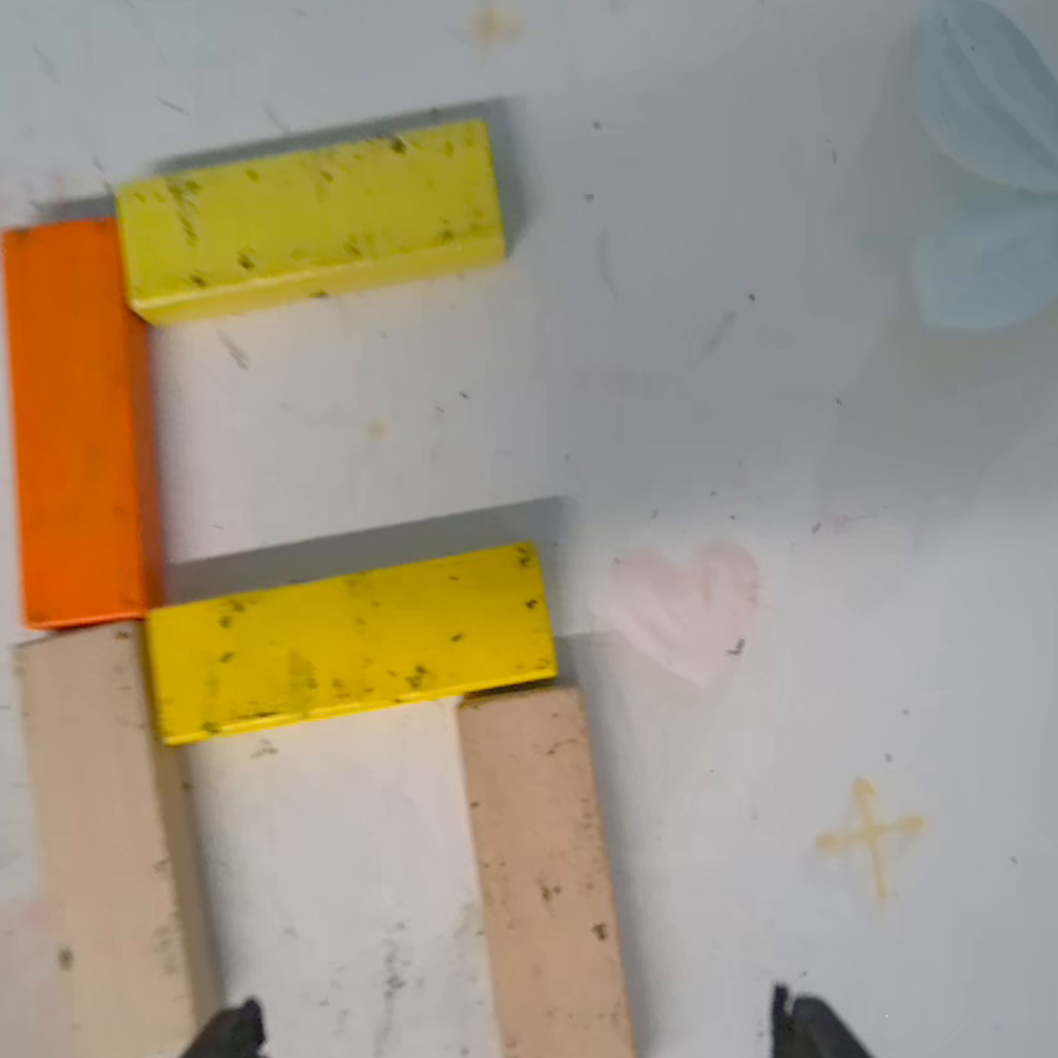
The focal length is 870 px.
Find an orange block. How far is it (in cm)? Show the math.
Location: (84, 431)
Endpoints: (70, 223), (95, 622)
Apparent size = √((95 − 70)² + (622 − 223)²) = 400 px
Actual size ≈ 8.9 cm
Depth = focal length × actual size ÷ apparent size = 870 × 8.9 ÷ 400 = 19.4 cm
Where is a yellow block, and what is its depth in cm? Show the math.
Location: (421, 630)
Endpoints: (153, 679), (546, 608)
Apparent size = √((546 − 153)² + (679 − 608)²) = 399 px
Actual size ≈ 9.0 cm
Depth = focal length × actual size ÷ apparent size = 870 × 9.0 ÷ 399 = 19.6 cm
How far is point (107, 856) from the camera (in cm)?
19.4
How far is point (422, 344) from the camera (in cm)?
21.8
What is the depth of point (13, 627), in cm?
21.4
